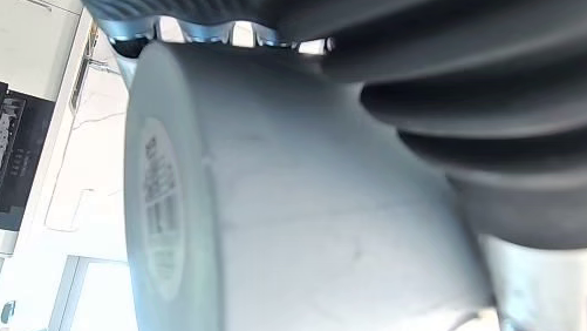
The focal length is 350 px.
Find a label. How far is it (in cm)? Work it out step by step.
Location: (163, 225)
Opposite edges: (153, 118), (170, 300)
Size in pixels = √((170 - 153)² + (300 - 118)²) = 183 px
Actual size ≈ 4.2 cm
Depth = focal length × actual size / size in pixels = 350 × 4.2 / 183 = 8.0 cm
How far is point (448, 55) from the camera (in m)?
0.055
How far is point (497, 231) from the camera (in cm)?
6.9
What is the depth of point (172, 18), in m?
0.088
